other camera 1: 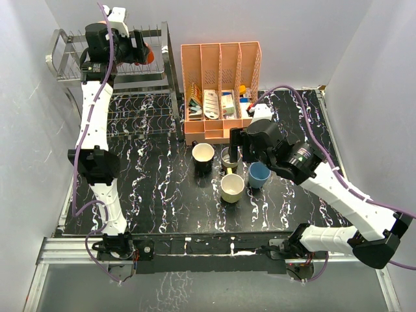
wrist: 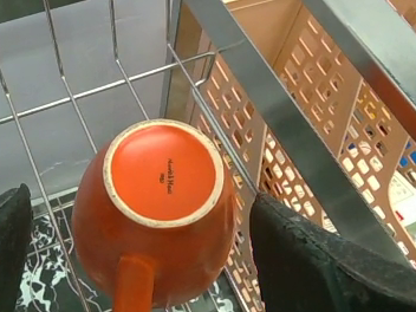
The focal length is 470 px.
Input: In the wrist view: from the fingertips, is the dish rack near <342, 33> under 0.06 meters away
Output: no
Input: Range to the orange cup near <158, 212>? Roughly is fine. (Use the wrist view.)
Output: 0.14 meters
